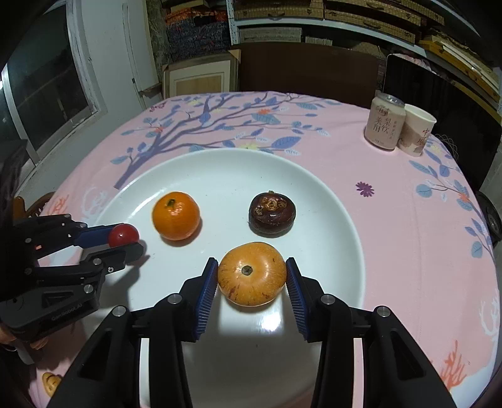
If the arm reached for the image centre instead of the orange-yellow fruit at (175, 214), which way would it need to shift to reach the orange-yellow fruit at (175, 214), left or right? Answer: Left.
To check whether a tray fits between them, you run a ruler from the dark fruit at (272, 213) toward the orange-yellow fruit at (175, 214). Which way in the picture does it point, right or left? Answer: Left.
